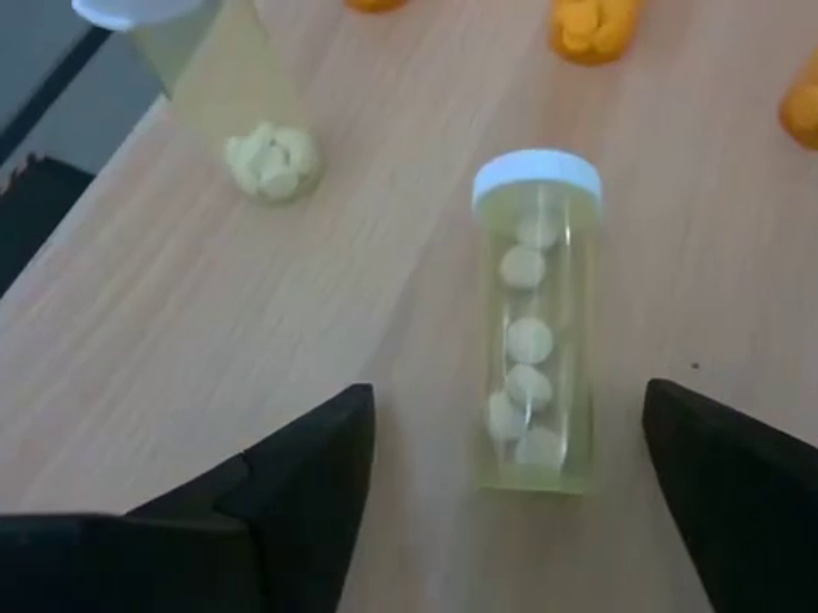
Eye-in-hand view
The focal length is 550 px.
gripper aperture needed for the yellowish bottle at (539, 205)? Reply in plain English.
To fit around the yellowish bottle at (539, 205), the fingers should spread 0.8in.
Along whichever side is longest, how long is the yellowish bottle at (539, 205)? Reply in plain English.
In real life, the yellowish bottle at (539, 205) is about 2.6in long.
